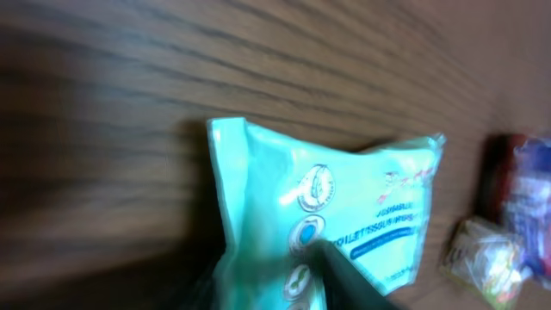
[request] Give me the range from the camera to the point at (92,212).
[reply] 0.071 m or so.
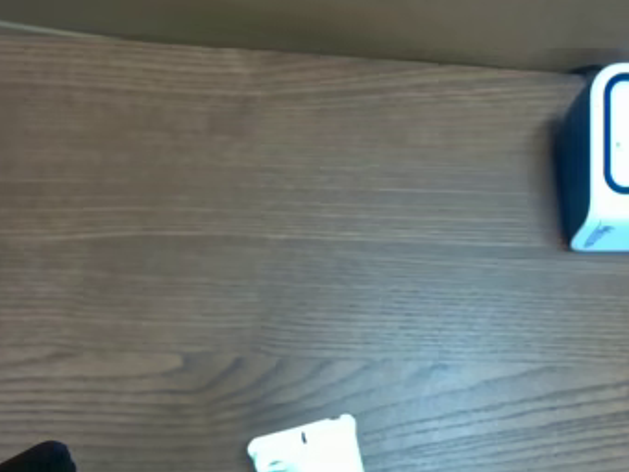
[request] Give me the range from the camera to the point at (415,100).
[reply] 0.499 m or so.
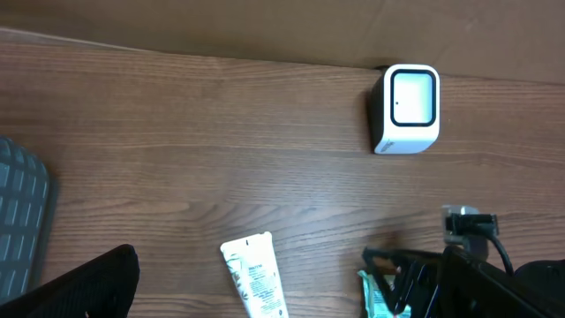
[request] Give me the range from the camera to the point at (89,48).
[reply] 0.476 m or so.
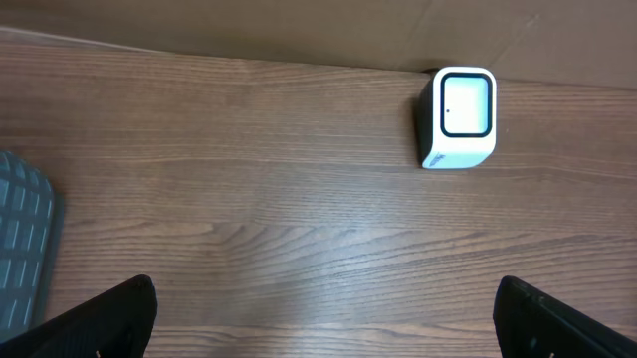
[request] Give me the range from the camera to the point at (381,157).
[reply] 0.472 m or so.
